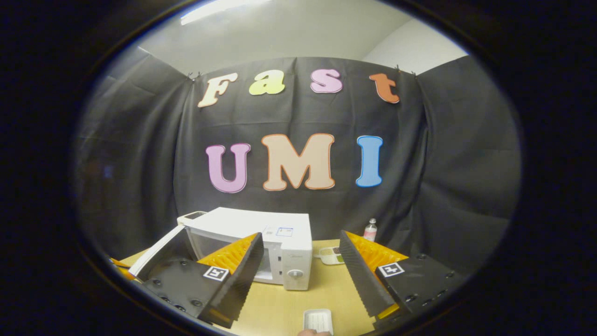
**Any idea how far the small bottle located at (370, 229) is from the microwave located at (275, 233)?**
The distance is about 18.9 inches.

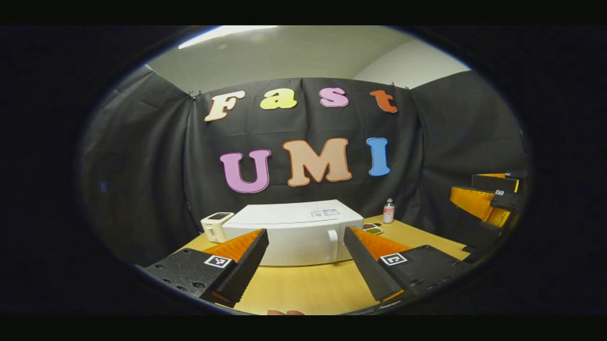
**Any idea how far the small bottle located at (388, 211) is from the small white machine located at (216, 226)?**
The distance is about 33.7 inches.

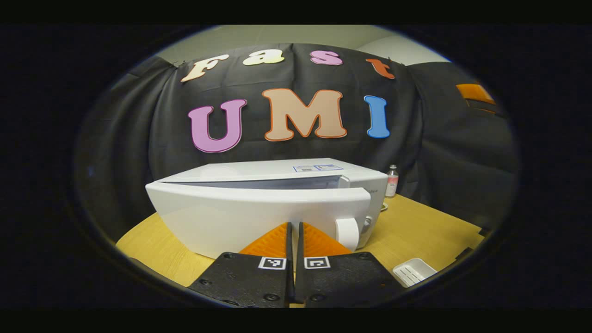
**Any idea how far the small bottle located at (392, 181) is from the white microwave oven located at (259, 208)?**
The distance is about 24.1 inches.

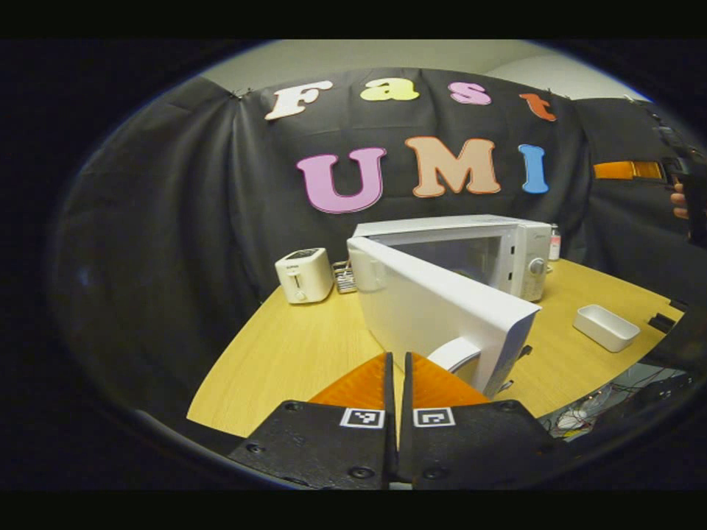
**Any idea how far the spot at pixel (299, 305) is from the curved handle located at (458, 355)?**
The distance is about 22.3 inches.

